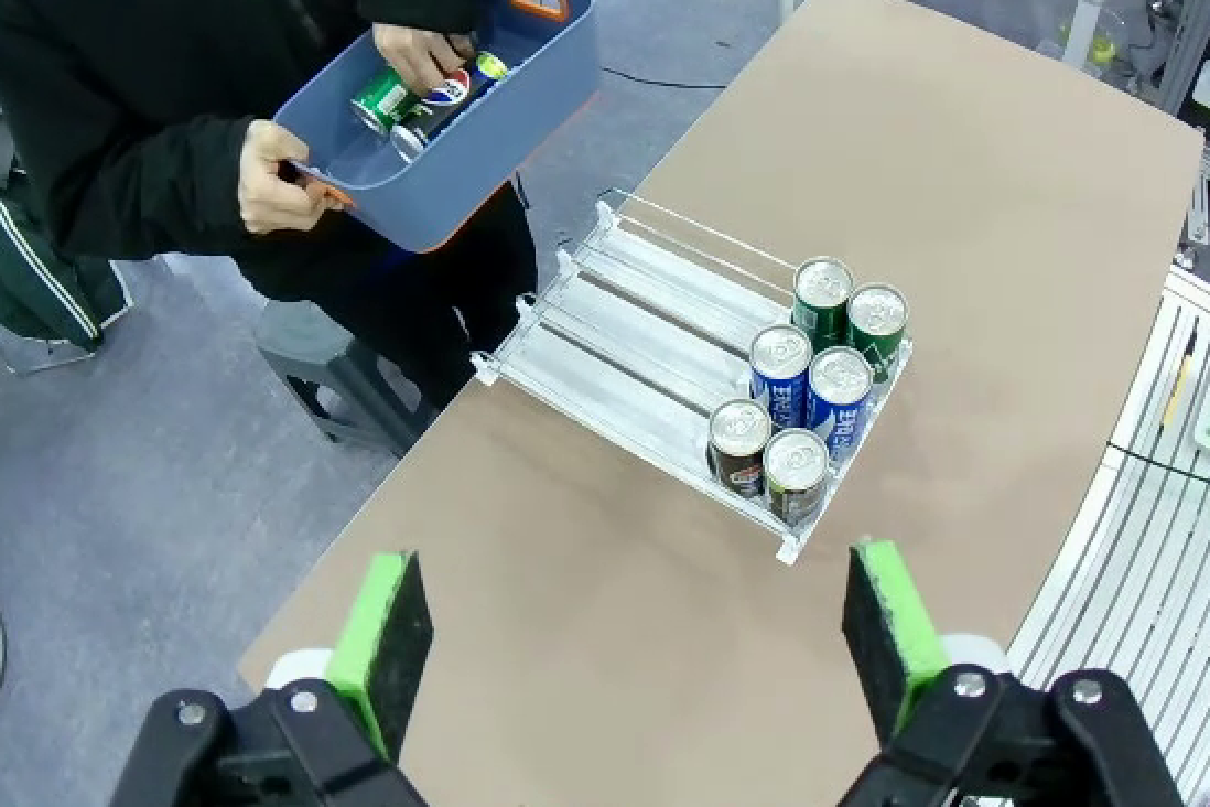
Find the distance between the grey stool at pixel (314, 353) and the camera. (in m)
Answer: 1.466 m
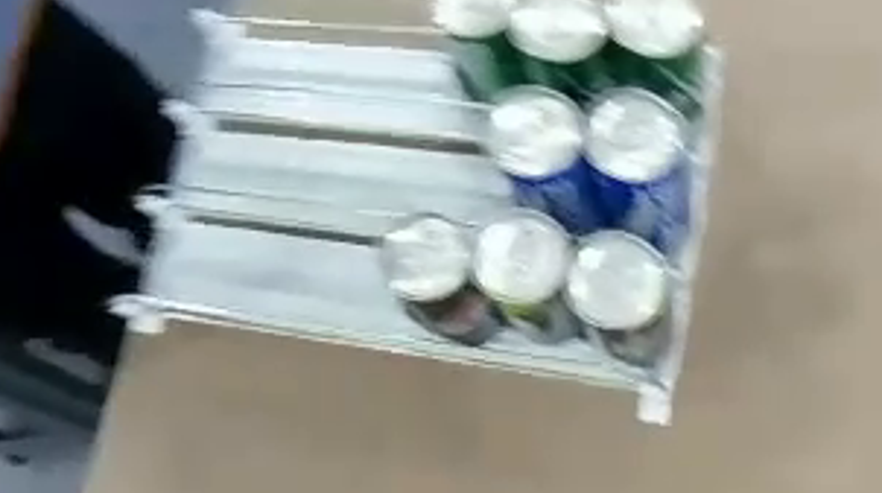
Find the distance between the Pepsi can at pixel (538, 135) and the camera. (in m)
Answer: 0.544 m
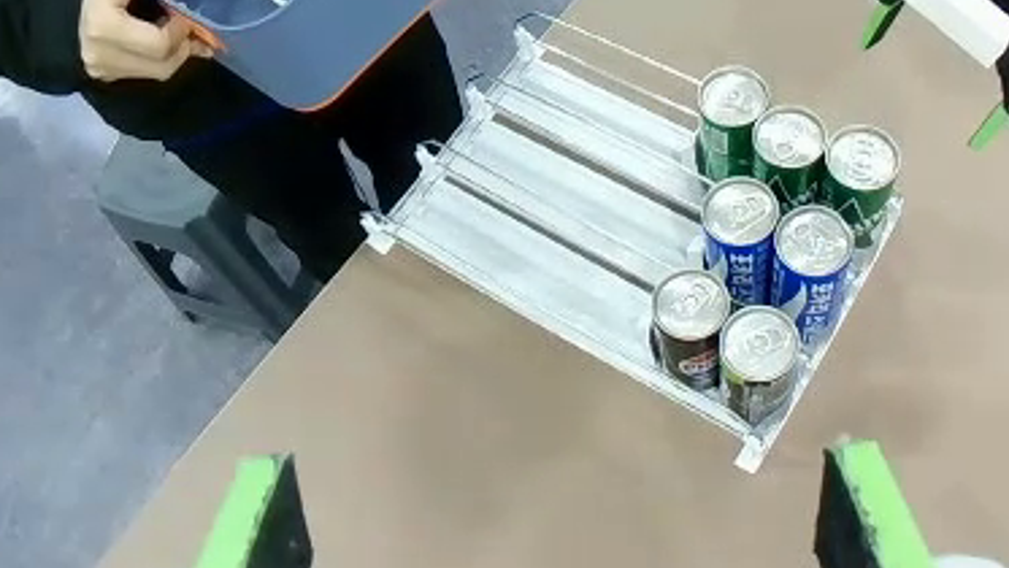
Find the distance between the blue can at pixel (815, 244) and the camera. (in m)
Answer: 0.618 m
